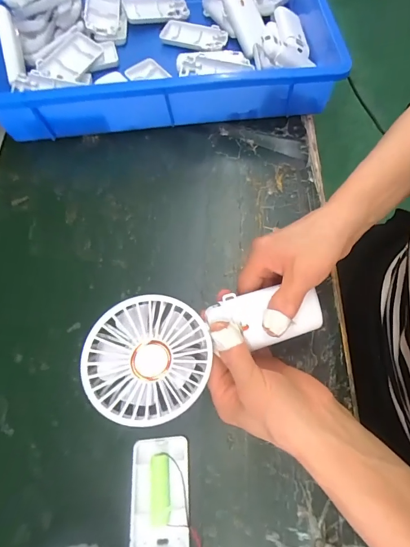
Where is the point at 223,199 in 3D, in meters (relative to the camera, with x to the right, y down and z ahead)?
(0.023, -0.089, 0.398)

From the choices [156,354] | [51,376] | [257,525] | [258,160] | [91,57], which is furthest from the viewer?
[91,57]

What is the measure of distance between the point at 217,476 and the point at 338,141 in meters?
1.171

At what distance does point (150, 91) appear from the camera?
1.224 feet

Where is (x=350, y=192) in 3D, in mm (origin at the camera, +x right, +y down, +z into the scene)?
(117, -65, 256)

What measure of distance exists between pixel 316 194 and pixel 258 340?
21.2 cm

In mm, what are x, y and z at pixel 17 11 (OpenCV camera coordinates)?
(-247, -353, 466)

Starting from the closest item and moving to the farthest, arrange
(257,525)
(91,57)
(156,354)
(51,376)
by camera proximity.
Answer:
(156,354) → (257,525) → (51,376) → (91,57)

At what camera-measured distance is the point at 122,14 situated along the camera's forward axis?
0.515 m

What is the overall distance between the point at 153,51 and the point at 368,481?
1.911 ft

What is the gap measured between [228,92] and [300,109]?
0.348 feet

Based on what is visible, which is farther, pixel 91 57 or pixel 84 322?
pixel 91 57

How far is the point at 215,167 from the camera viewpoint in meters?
0.417

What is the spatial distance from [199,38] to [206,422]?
50.9 cm

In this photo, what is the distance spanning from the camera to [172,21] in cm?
49.4

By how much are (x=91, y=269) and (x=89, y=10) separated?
16.12 inches

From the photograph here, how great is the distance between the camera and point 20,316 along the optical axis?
375 millimetres

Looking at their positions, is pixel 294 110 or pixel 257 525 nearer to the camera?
pixel 257 525

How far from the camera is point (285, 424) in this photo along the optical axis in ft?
0.770

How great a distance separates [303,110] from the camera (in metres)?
0.421

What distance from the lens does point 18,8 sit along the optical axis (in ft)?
1.518

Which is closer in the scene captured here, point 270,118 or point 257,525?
point 257,525

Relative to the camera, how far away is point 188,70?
445 millimetres
